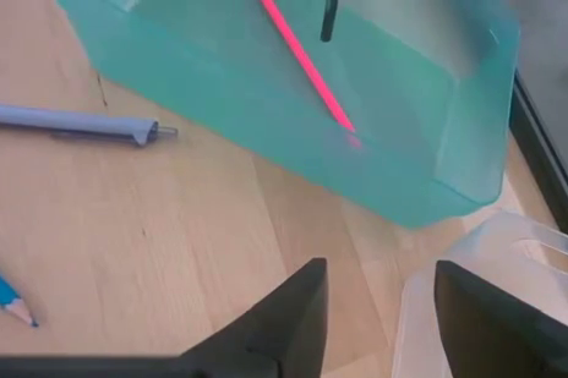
Which one is the hand closer to, the teal tray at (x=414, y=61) or the pink pencil? Pretty sure it's the pink pencil.
